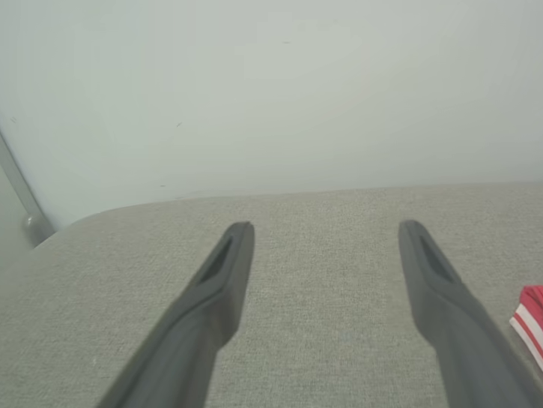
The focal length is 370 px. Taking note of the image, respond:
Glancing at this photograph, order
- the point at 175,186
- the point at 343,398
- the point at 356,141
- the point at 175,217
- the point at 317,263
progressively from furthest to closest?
the point at 175,186, the point at 356,141, the point at 175,217, the point at 317,263, the point at 343,398

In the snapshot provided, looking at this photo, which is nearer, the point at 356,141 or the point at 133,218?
the point at 133,218

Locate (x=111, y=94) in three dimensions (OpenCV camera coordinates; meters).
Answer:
(-0.267, -0.188, 0.679)

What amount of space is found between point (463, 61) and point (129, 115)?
22.17 inches

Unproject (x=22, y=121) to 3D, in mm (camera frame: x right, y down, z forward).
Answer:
(-454, -153, 755)

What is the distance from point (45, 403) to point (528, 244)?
37.7 centimetres

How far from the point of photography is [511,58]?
0.49m

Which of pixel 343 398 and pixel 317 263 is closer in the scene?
pixel 343 398

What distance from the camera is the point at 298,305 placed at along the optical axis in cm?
27.8

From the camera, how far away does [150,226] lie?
454 millimetres

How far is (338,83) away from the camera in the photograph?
56.8 centimetres

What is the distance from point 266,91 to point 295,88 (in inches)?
1.91

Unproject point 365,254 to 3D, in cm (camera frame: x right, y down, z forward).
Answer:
(8.4, 4.5, 31.6)

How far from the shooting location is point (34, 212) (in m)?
0.84

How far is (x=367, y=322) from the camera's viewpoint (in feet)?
0.82

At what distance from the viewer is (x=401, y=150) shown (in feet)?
1.94

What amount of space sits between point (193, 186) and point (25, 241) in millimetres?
379

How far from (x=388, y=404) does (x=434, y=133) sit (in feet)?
1.57

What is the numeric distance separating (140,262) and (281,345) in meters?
0.19

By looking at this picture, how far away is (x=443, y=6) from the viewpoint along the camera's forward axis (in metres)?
0.48

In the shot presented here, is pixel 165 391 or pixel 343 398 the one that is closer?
pixel 165 391

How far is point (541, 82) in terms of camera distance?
49.0cm

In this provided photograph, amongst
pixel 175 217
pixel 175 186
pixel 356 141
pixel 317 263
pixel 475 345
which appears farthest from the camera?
pixel 175 186
